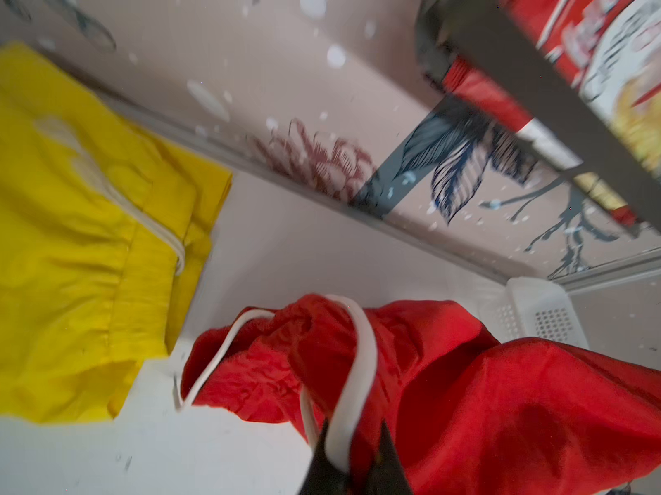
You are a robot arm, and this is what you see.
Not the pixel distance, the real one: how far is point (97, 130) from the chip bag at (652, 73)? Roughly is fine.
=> about 540 mm
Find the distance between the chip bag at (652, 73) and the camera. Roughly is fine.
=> about 205 mm
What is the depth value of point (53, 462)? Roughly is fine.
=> about 269 mm
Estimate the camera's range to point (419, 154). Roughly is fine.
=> about 460 mm
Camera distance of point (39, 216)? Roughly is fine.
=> about 284 mm
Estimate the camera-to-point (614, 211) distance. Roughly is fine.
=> about 290 mm
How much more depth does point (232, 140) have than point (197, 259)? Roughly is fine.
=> about 109 mm
